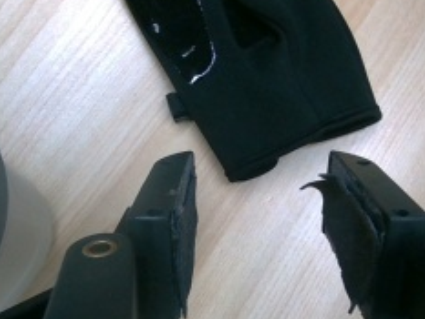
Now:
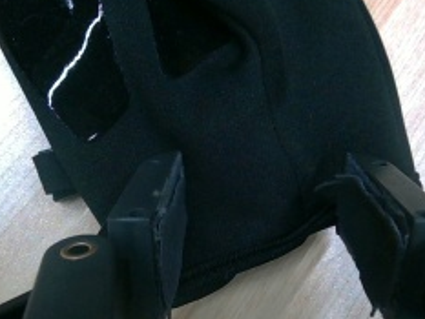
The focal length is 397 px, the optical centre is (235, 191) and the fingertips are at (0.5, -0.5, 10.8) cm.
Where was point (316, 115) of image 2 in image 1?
[323, 74]
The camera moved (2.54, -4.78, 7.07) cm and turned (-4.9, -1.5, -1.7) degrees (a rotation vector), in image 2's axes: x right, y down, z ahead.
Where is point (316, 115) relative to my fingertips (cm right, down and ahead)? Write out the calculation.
In image 1: (323, 74)
Lens distortion: small
Without the rotation = (323, 74) rotated by (4.9, 1.5, 1.7) degrees = (341, 38)
Shift in y = 38 − 115 = -77 px
Pixels from centre = 38 − 191 = -153 px
Depth = (focal length × move down − pixels from centre × move ahead) / shift = (397 × (-4.78) − (-153) × 7.07) / (-77) = (-1897.66 − (-1081.71)) / (-77) = -815.95 / (-77) = 10.6 cm
Right of the camera = (x − centre x) × depth / focal length = (316 − 235) × 10.6 / 397 = 2.2 cm
Down from the camera = (y − centre y) × depth / focal length = (115 − 191) × 10.6 / 397 = -2.0 cm
From the fingertips = (right, down, depth) − fingertips = (2.2, -2.0, 10.6) − (0.5, -0.5, 10.8) = (1.7, -1.5, -0.2) cm
Would the fingertips close on that exact spot? maybe
